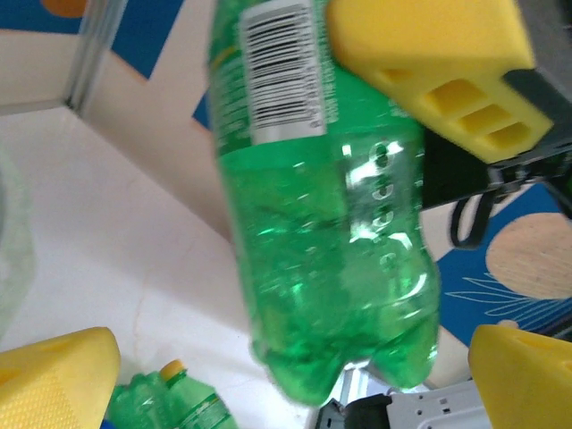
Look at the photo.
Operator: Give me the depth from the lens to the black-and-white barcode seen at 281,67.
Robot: roughly 7.8 cm
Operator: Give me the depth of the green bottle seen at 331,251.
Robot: roughly 8.4 cm
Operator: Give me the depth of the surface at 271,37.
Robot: roughly 7.8 cm
